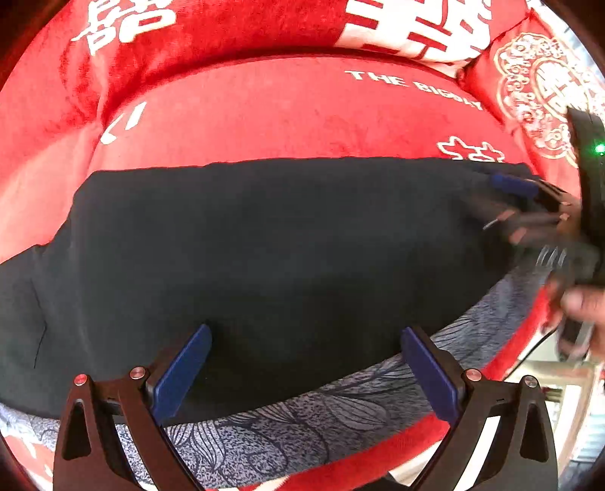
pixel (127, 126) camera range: 7 inches
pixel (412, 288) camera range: 5 inches
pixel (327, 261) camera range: 5 inches
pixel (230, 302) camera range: 5 inches
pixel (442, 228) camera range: 6 inches
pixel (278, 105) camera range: 7 inches
